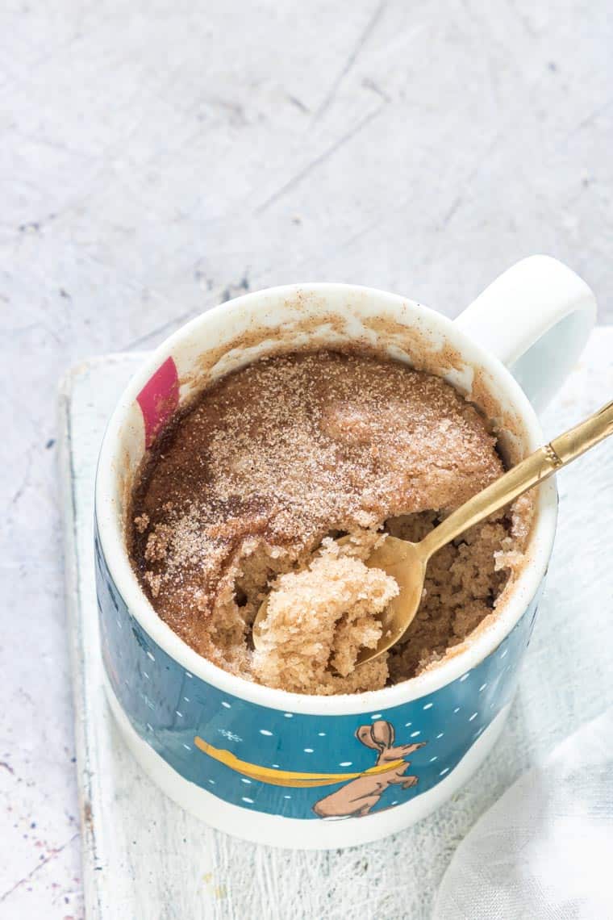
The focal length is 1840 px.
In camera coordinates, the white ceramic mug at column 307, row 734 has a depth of 323 millimetres.
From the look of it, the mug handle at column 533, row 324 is 353 millimetres from the camera.
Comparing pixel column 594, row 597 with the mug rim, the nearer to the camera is the mug rim.
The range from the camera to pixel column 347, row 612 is 345 millimetres.
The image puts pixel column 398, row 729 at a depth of 326 millimetres.
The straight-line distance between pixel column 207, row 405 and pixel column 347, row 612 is 51 millimetres.
